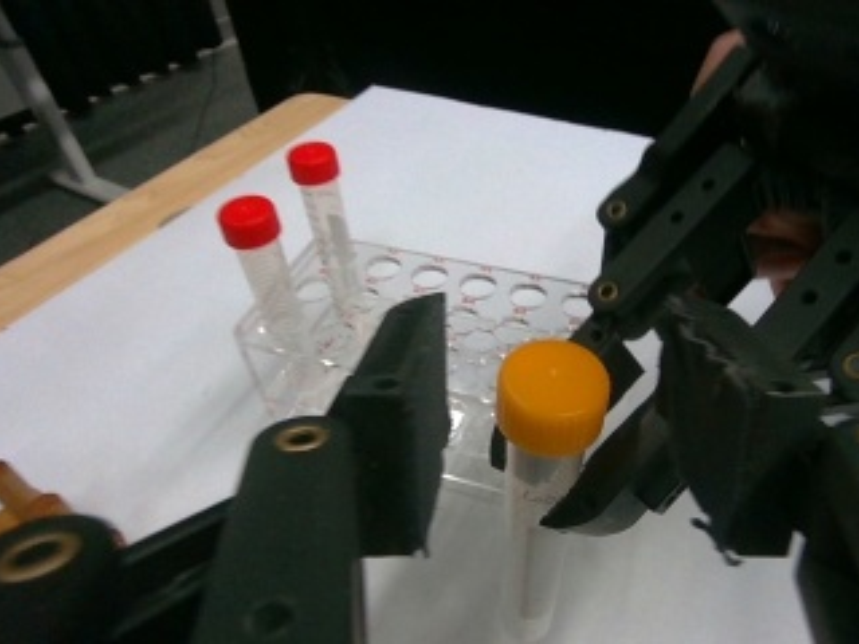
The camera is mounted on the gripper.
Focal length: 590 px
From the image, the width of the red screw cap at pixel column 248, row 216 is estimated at 2 cm.
